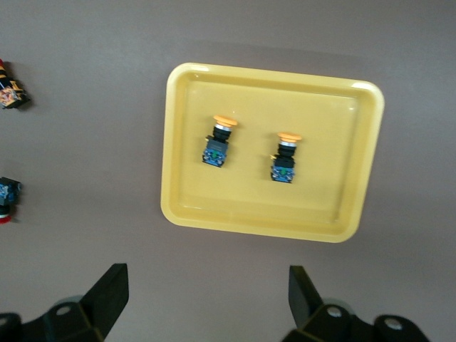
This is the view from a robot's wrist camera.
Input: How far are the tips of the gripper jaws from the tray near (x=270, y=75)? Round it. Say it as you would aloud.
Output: thirty-four centimetres
